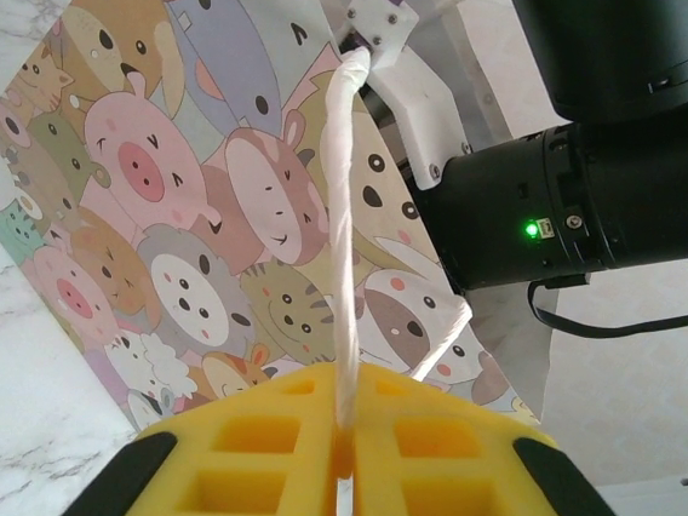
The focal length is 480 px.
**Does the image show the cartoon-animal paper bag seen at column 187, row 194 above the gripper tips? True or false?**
true

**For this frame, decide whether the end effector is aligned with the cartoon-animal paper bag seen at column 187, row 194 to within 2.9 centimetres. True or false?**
false

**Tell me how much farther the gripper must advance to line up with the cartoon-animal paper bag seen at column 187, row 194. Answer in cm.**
approximately 10.8 centimetres

